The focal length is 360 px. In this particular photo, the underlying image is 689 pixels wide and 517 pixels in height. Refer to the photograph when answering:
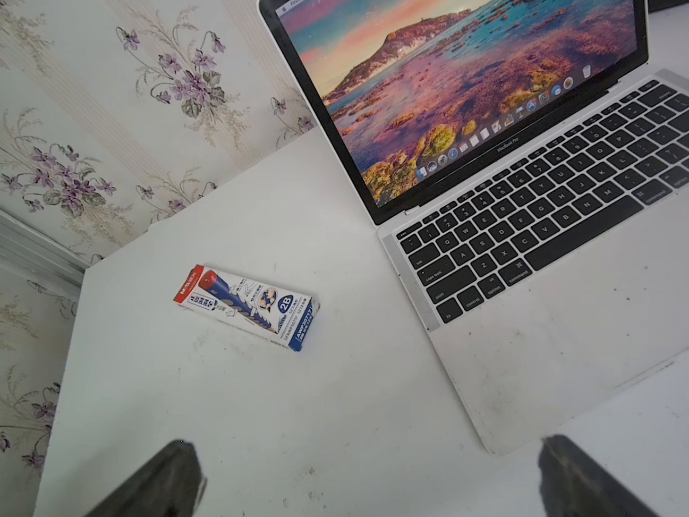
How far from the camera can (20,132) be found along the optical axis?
476 millimetres

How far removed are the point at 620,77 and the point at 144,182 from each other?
1.996ft

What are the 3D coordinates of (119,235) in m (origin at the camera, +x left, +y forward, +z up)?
(0.353, 0.595, 0.035)

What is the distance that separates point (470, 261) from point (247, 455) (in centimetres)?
24.3

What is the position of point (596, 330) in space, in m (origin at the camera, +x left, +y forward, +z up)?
(-0.174, 0.235, -0.046)

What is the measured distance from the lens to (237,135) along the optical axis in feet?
1.77

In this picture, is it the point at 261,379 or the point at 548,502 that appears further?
the point at 261,379

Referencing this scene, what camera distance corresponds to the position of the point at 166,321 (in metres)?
0.44

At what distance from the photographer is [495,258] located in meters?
0.29

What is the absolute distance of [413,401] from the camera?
27.1 centimetres

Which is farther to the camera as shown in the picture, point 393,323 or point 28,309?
point 28,309

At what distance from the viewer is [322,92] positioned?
0.30 meters

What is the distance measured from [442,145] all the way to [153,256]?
0.42m

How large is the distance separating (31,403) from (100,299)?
0.14m

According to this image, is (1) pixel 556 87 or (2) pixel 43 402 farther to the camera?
(2) pixel 43 402

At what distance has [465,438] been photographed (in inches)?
9.56

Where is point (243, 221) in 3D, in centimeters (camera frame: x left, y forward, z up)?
(13.1, 48.0, 4.6)

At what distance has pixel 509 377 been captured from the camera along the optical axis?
24.6 cm

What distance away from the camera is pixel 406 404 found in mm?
272

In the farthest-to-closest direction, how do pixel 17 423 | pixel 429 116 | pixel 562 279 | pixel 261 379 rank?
pixel 17 423 > pixel 261 379 > pixel 429 116 > pixel 562 279

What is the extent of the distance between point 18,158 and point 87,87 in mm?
136

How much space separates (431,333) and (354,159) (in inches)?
6.29

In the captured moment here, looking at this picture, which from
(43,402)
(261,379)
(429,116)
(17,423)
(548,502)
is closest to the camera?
(548,502)
